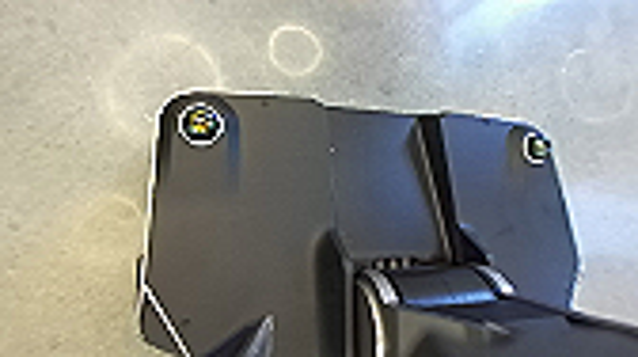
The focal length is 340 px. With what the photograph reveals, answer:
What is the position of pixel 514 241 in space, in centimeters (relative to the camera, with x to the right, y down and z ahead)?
(30.5, 9.8, 53.7)

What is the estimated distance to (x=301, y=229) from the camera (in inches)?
17.32

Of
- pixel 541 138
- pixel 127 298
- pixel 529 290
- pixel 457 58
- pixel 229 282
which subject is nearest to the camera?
pixel 229 282

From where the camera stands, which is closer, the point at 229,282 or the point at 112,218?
the point at 229,282

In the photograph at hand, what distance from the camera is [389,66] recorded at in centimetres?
89.6

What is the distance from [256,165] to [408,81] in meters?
0.606

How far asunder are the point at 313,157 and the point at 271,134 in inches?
2.54

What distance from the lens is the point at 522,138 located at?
0.585 metres

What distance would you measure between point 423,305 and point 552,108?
3.167ft

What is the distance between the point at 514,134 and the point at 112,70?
2.600 ft

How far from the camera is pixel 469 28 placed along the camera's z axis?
102.2 centimetres

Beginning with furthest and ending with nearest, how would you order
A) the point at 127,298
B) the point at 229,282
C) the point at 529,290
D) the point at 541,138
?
1. the point at 127,298
2. the point at 541,138
3. the point at 529,290
4. the point at 229,282

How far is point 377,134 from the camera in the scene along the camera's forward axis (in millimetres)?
566

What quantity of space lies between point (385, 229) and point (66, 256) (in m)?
0.593

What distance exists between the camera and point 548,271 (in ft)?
1.783

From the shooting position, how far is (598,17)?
1.169 metres

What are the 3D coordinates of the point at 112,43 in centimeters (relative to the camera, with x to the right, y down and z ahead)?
(-43.9, -28.7, 73.1)

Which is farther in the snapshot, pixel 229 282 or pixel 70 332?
pixel 70 332

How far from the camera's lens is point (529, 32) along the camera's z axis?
108.2 cm

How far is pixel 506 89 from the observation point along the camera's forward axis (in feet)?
3.333

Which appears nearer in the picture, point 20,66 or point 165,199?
point 165,199

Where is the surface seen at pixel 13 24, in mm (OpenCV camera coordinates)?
(-611, -308, 687)

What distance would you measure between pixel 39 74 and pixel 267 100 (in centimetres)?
52.6
